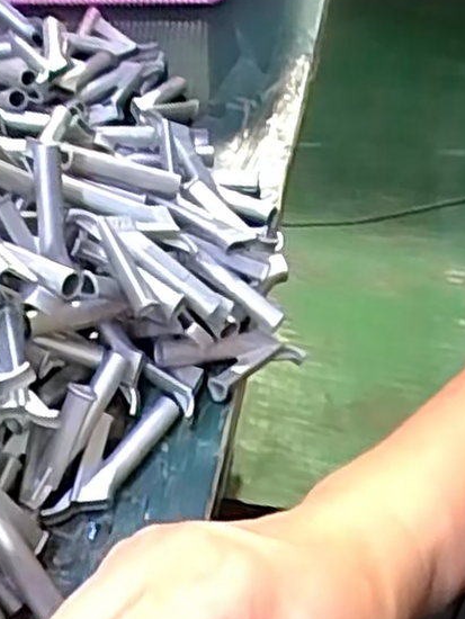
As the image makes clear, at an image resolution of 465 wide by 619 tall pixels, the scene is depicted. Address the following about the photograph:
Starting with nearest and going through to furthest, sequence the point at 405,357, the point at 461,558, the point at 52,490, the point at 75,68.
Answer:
1. the point at 461,558
2. the point at 52,490
3. the point at 75,68
4. the point at 405,357

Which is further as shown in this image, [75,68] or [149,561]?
[75,68]

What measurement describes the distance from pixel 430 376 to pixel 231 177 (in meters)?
0.860

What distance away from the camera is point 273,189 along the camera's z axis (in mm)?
426

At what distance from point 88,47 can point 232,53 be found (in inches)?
3.49

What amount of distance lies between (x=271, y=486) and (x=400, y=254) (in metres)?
0.458

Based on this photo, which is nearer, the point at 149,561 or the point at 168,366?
the point at 149,561

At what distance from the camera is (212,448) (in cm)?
33.0

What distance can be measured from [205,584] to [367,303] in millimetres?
1102

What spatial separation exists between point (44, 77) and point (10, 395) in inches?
8.64

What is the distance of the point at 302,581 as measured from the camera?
0.688ft

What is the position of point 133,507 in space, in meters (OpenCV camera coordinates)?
(-0.037, 0.073, 0.315)

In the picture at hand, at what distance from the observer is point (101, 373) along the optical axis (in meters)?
0.325

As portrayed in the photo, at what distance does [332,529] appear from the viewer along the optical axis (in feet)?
0.773

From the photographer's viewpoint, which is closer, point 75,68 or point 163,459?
point 163,459

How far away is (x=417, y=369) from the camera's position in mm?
1223

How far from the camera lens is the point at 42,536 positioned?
11.60 inches

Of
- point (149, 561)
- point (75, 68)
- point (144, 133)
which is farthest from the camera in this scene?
point (75, 68)

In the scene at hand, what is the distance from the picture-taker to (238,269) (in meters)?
0.359

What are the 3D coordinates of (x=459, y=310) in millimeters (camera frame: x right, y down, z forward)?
(339, 0, 1284)

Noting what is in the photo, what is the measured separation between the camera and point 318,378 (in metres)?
1.217

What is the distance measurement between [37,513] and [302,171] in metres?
1.179

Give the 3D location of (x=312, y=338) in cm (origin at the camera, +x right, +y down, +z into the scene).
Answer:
(11.5, 4.1, 122.9)
